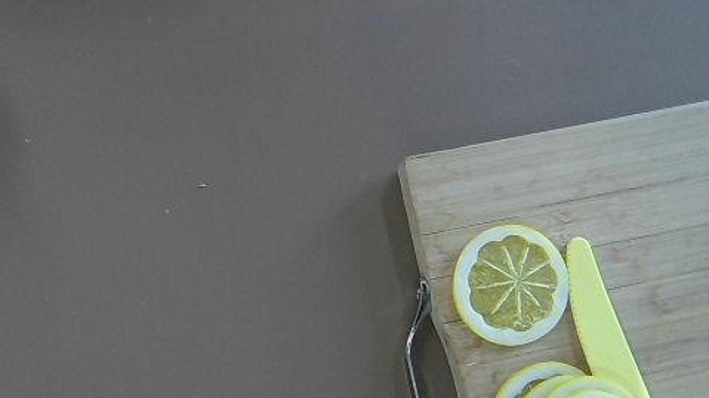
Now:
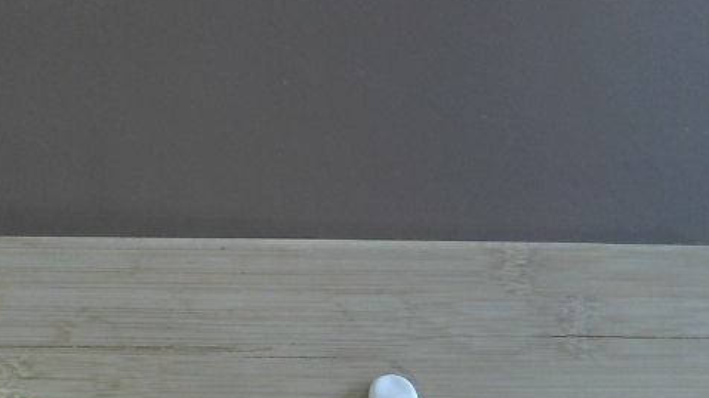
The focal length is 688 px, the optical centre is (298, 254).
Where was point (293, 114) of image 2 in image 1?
[665, 24]
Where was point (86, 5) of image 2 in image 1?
out of view
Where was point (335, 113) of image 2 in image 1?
[691, 18]
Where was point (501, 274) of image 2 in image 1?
out of view
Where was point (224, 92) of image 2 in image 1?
[617, 18]
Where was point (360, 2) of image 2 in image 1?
out of view
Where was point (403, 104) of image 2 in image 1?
out of view
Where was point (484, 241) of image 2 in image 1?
out of view
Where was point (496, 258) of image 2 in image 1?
out of view
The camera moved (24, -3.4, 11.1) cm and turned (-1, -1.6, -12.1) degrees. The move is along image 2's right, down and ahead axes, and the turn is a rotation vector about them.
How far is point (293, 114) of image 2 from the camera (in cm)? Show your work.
Same point in image 1: (665, 24)
Lens distortion: small
With the camera's turn undone = (665, 24) rotated by (1, 1.6, 12.1) degrees = (734, 93)
Shift in x = 734 − 293 = 441 px
Pixels from centre = 734 − 298 = 436 px
Depth = (focal length × move right − pixels from centre × move ahead) ÷ shift = (688 × 24 − 436 × 11.1) ÷ 441 = (16512 − 4839.6) ÷ 441 = 11672.4 ÷ 441 = 26.5 cm
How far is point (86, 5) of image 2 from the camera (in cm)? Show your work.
Same point in image 1: out of view, so can't triangulate
Estimated depth ≈ 26.3 cm
